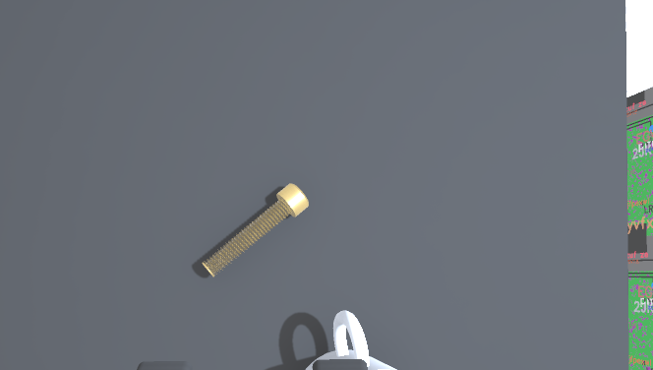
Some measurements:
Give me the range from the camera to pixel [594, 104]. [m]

0.544 m

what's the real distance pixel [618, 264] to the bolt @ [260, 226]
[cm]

34.4 cm

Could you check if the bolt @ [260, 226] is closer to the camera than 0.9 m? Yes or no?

yes

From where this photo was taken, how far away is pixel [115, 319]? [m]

0.413 m

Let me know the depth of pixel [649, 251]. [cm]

80.0 cm

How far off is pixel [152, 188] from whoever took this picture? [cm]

43.6 cm

